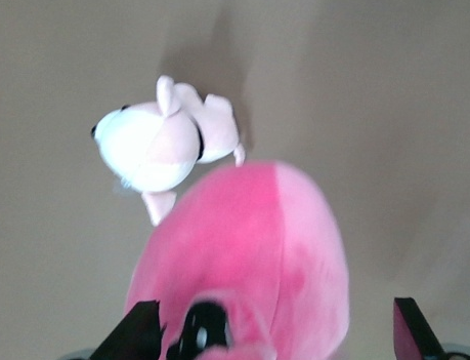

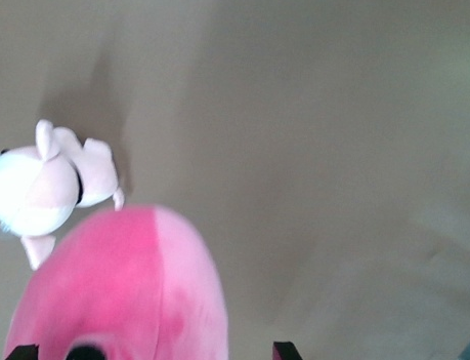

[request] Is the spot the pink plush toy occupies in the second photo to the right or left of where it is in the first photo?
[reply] Left
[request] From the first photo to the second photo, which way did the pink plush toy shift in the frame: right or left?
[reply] Left
